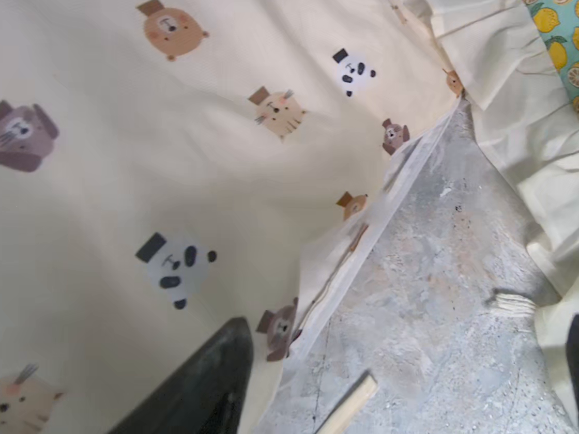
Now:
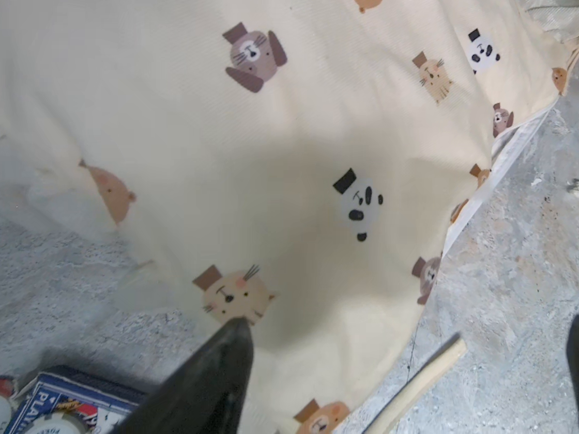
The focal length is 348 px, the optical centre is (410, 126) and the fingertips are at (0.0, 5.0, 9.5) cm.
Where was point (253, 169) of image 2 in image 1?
[26, 258]
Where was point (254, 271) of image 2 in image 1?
[30, 371]
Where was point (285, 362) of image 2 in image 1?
out of view
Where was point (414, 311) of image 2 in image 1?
[267, 370]
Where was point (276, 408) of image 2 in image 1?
out of view
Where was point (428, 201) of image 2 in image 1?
[275, 247]
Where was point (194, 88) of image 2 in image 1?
out of view
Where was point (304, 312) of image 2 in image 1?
[106, 404]
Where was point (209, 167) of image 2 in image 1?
out of view
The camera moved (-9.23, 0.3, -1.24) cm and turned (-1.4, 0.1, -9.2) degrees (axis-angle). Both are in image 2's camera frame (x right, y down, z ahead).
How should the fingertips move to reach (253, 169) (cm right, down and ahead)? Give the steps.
Match in image 1: (26, 258)
Lens distortion: small
With the camera's turn undone = (26, 258) rotated by (1.4, -0.1, 9.2) degrees = (12, 186)
Disparity in x = 12 - 253 = -241 px
Pixels from centre = 12 - 410 = -398 px
Depth = (focal length * move right - pixels from centre * move ahead) / disparity = (348 * (-9.23) - (-398) * (-1.24)) / (-241) = (-3212.04 - 493.52) / (-241) = -3705.56 / (-241) = 15.4 cm
Right of the camera = (x - centre x) * depth / focal length = (253 - 410) * 15.4 / 348 = -6.9 cm
Down from the camera = (y - centre y) * depth / focal length = (169 - 126) * 15.4 / 348 = 1.9 cm
Offset = (right, down, depth) - fingertips = (-6.9, 1.9, 15.4) - (0.0, 5.0, 9.5) = (-6.9, -3.1, 5.9) cm
Between the fingers? no
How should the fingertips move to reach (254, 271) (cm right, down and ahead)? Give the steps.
Match in image 1: (30, 371)
Lens distortion: small
With the camera's turn undone = (30, 371) rotated by (1.4, -0.1, 9.2) degrees = (1, 296)
Disparity in x = 1 - 254 = -253 px
Pixels from centre = 1 - 410 = -409 px
Depth = (focal length * move right - pixels from centre * move ahead) / disparity = (348 * (-9.23) - (-409) * (-1.24)) / (-253) = (-3212.04 - 507.16) / (-253) = -3719.2 / (-253) = 14.7 cm
Right of the camera ≈ -6.6 cm
Down from the camera ≈ 5.7 cm
Offset = (right, down, depth) - fingertips = (-6.6, 5.7, 14.7) - (0.0, 5.0, 9.5) = (-6.6, 0.7, 5.2) cm
Between the fingers? no
